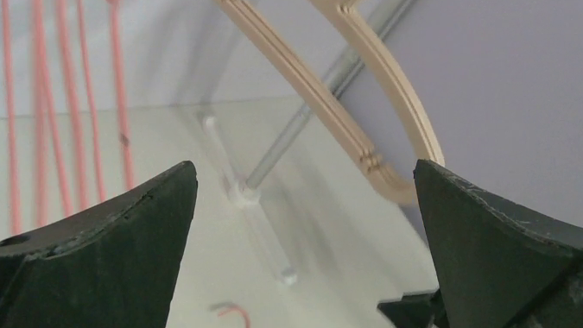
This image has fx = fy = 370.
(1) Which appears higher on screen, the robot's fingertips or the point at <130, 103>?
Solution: the point at <130, 103>
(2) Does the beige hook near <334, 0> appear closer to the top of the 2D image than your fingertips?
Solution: yes
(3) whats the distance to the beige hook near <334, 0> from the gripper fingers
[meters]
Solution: 0.283 m
